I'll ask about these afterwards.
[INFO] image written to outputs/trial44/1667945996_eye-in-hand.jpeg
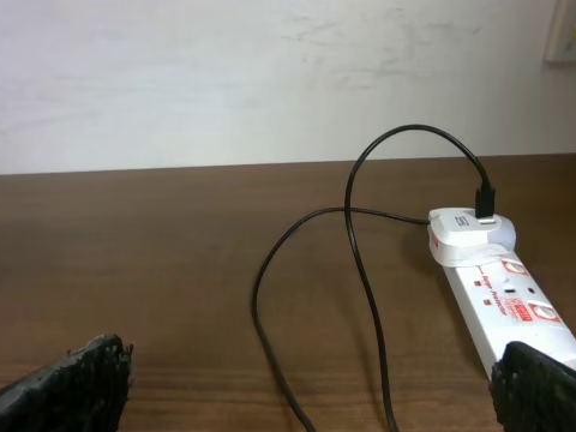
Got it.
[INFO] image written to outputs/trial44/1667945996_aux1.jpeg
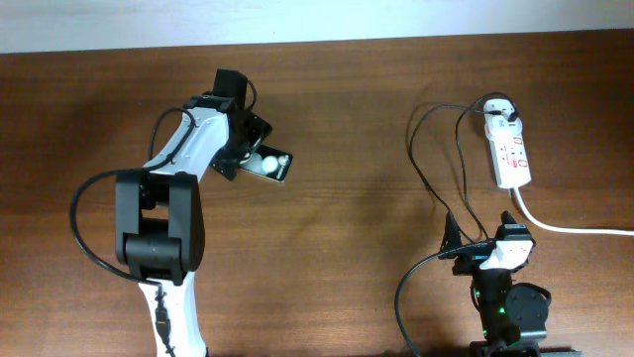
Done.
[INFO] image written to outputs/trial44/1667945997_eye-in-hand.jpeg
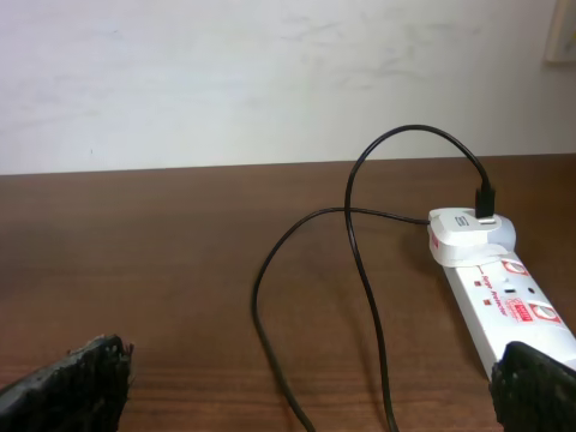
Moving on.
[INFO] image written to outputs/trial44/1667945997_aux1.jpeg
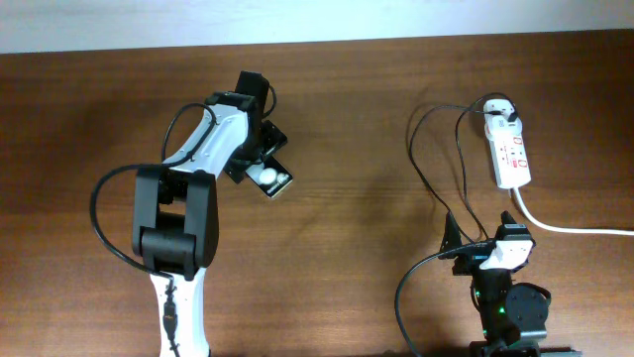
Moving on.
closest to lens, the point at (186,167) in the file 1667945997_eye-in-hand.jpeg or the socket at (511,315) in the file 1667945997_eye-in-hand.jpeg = the socket at (511,315) in the file 1667945997_eye-in-hand.jpeg
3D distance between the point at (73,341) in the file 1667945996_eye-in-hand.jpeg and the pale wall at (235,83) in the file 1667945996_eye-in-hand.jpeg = 39.1 cm
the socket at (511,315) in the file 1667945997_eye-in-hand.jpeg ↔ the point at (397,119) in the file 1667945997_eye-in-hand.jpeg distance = 37.4 cm
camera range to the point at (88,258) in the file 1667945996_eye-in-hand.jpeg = 44.0 cm
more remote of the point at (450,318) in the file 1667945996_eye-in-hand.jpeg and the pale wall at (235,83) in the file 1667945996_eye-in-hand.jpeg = the pale wall at (235,83) in the file 1667945996_eye-in-hand.jpeg
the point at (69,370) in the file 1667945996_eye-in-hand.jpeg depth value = 7.7 cm
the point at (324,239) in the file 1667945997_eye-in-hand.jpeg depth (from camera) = 43.5 cm
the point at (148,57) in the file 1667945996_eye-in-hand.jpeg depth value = 55.8 cm
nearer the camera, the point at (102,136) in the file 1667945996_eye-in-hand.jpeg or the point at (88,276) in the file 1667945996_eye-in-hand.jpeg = the point at (88,276) in the file 1667945996_eye-in-hand.jpeg
